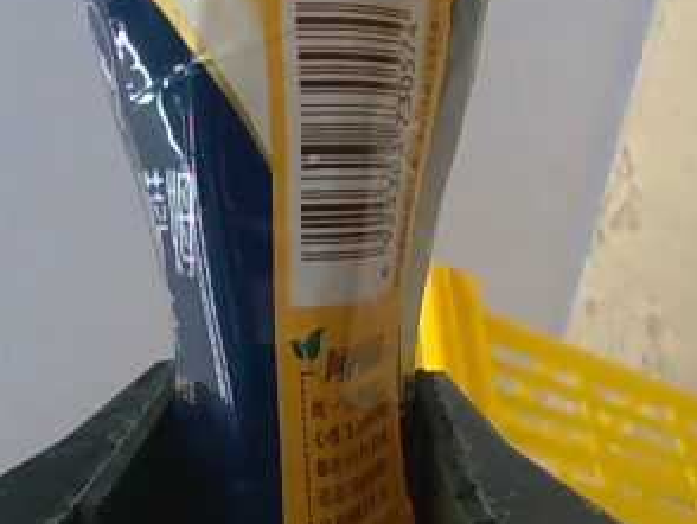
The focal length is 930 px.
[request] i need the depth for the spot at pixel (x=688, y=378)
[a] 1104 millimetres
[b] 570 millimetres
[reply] [b] 570 millimetres
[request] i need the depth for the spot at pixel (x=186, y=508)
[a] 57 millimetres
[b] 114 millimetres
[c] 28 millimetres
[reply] [b] 114 millimetres
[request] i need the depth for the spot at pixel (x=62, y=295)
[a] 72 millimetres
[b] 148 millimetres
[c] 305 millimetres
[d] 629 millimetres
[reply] [d] 629 millimetres
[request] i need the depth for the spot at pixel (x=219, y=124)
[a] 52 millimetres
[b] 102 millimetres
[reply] [b] 102 millimetres
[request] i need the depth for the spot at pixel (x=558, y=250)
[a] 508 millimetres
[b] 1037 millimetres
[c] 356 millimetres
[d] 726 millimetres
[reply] [d] 726 millimetres
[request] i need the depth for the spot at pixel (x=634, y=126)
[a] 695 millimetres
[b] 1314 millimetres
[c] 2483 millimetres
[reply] [a] 695 millimetres
